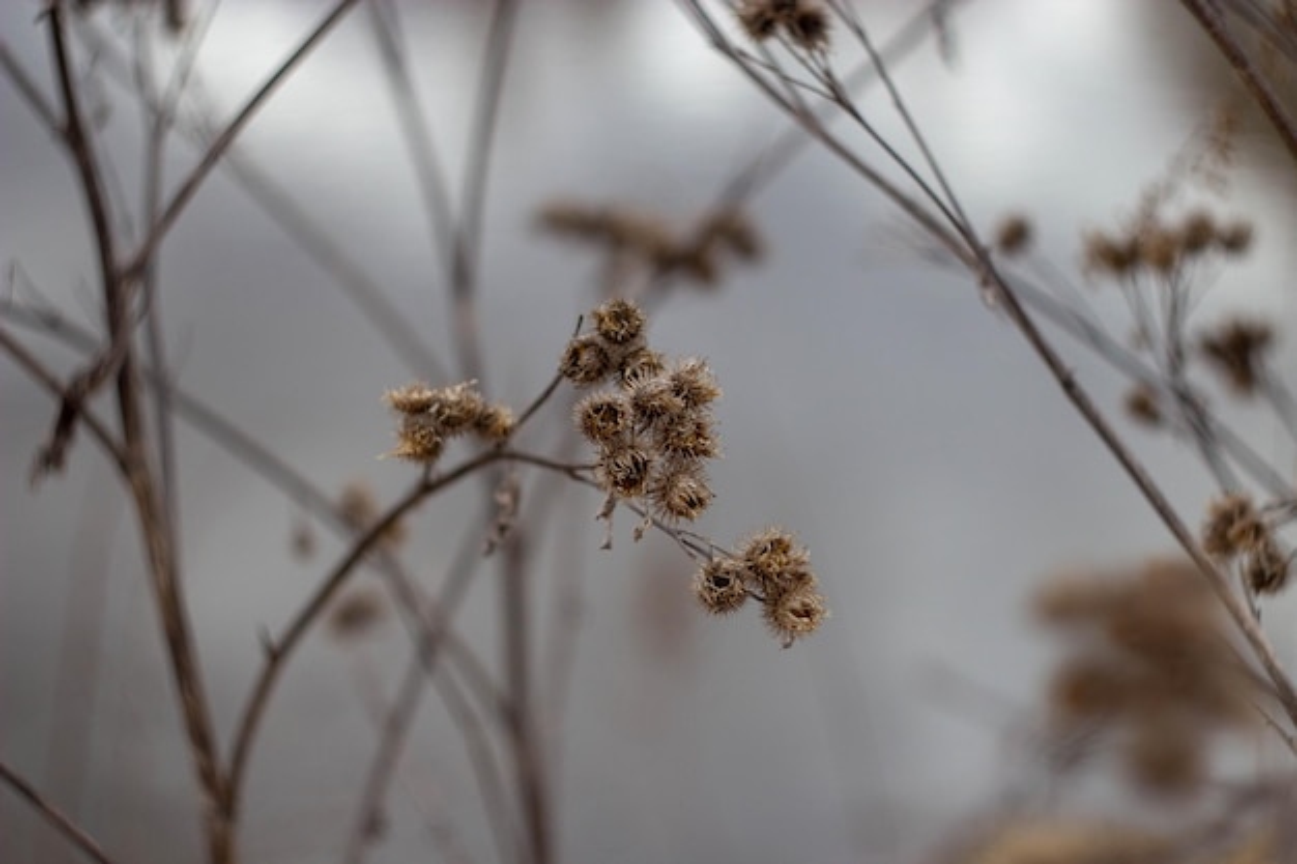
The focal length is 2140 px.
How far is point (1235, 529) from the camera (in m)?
0.62
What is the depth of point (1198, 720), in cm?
107.6
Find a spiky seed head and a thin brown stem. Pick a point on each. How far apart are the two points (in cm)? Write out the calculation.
Spiky seed head: at (1240, 353), depth ≈ 78.9 cm
Thin brown stem: at (315, 612), depth ≈ 66.6 cm
Difference in the image plane ≈ 33.3 cm
Depth difference = 78.9 − 66.6 = 12.3 cm
Distance = √(difference in the image plane² + depth difference²) = √(33.3² + 12.3²) = 35.5 cm
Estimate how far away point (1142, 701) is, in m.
1.06
